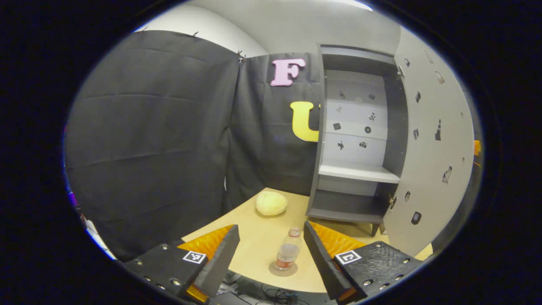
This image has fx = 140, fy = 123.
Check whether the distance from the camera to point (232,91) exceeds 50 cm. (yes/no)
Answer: Yes.
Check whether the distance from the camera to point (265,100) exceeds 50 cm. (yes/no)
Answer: Yes.
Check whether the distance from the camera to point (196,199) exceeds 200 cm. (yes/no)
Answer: No.
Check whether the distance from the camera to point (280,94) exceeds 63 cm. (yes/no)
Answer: Yes.
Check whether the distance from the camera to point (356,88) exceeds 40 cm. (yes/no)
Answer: Yes.
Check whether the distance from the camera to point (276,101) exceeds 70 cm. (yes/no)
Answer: Yes.
